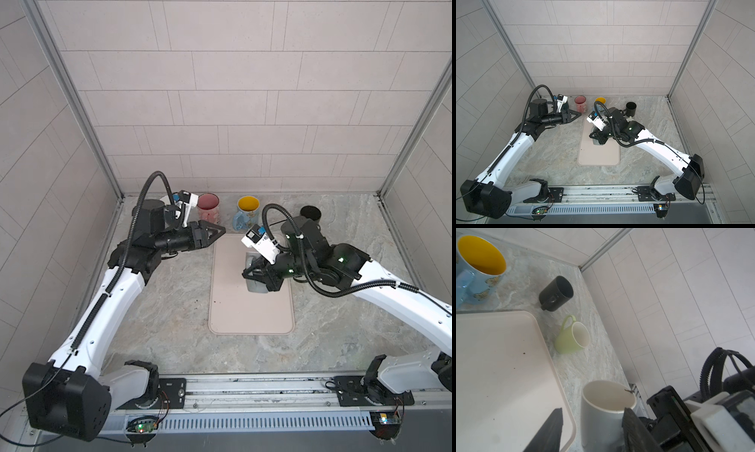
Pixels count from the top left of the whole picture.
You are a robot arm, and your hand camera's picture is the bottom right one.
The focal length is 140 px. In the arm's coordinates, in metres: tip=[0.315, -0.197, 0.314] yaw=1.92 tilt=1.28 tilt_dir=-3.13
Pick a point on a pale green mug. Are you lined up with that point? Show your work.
Pale green mug: at (570, 339)
Going straight down, the gripper lands at: (462, 440)
Error right in the picture ≈ 0.142 m
Error up in the picture ≈ 0.235 m
Picture right, in the arm's axes = (cos(yaw), sin(yaw)) = (cos(1.92), sin(1.92)) = (-0.342, 0.940)
Picture up, in the arm's axes = (-sin(yaw), cos(yaw)) = (-0.940, -0.342)
Move = error right × picture right + error up × picture up = 0.142 × (-0.342, 0.940) + 0.235 × (-0.940, -0.342) = (-0.269, 0.053) m
New position = tip + move = (0.315, -0.197) + (-0.269, 0.053) = (0.046, -0.144) m
Length of the move = √((-0.269)² + 0.053²) = 0.274 m
Lined up (within 0.02 m)? 0.274 ≥ 0.02, so no
